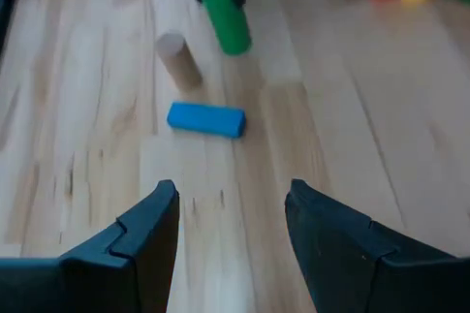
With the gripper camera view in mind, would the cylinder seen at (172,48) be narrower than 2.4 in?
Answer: yes
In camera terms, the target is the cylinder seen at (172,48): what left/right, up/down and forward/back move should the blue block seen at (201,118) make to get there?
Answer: 1.0 in to the left, 2.6 in up, 0.4 in back
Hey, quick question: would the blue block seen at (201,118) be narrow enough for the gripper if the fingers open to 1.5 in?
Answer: yes
